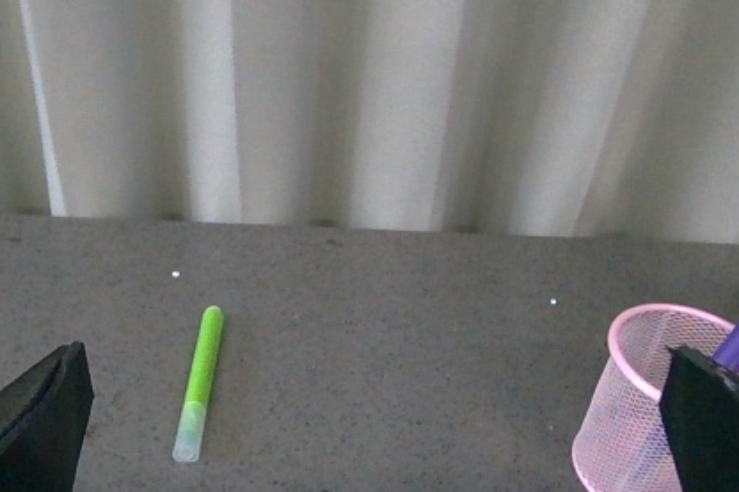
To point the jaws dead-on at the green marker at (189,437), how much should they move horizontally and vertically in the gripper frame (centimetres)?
left by 8 centimeters, down by 26 centimeters
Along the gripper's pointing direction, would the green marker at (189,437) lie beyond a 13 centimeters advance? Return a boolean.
true
